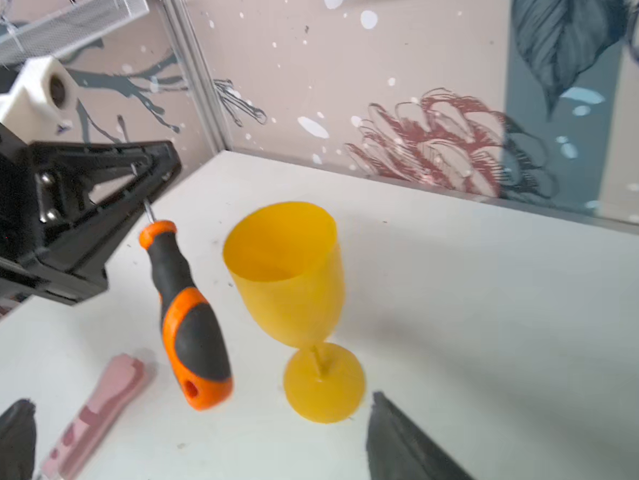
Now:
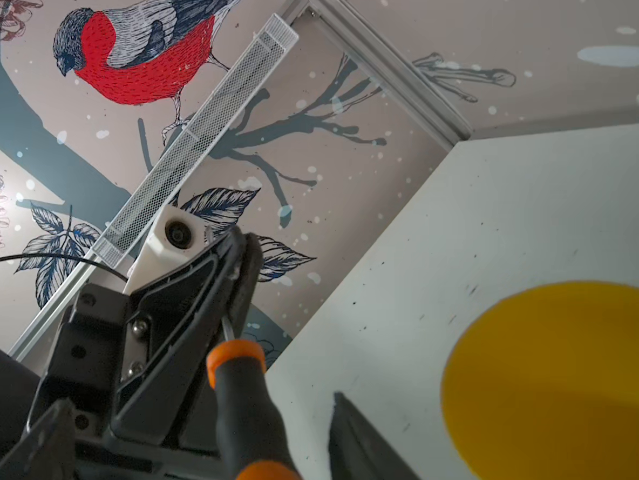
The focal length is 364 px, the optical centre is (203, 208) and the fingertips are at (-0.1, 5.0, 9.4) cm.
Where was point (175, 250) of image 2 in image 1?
[54, 107]
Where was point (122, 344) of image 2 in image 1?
[29, 188]
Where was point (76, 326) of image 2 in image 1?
out of view
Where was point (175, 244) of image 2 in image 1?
[54, 100]
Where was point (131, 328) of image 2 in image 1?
[41, 177]
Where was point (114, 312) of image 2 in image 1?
[12, 155]
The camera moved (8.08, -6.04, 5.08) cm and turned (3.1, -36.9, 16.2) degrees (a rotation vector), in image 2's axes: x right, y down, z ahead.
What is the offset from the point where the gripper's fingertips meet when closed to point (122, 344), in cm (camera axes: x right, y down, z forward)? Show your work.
Same point in image 1: (29, 188)
Lens distortion: small
With the camera's turn undone = (29, 188) rotated by (-3.1, 36.9, -16.2) degrees = (277, 222)
Disparity in x = 277 - 122 = 155 px
Pixels from centre = 277 - 203 = 74 px
Depth = (focal length * move right - pixels from centre * move ahead) / disparity = (364 * 8.08 - 74 * 5.08) / 155 = (2941.12 - 375.92) / 155 = 2565.2 / 155 = 16.5 cm
Right of the camera: about -3.7 cm
Down from the camera: about 5.8 cm
Offset = (right, down, depth) - fingertips = (-3.7, 5.8, 16.5) - (-0.1, 5.0, 9.4) = (-3.6, 0.8, 7.1) cm
Is that point where the fingertips would close? no
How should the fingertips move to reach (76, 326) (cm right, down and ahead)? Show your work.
Same point in image 1: out of view, so can't triangulate
Depth by eye: about 17.0 cm
Right of the camera: about -5.9 cm
Down from the camera: about 5.2 cm
Offset = (right, down, depth) - fingertips = (-5.9, 5.2, 17.0) - (-0.1, 5.0, 9.4) = (-5.8, 0.2, 7.6) cm
Is that point where the fingertips would close? no
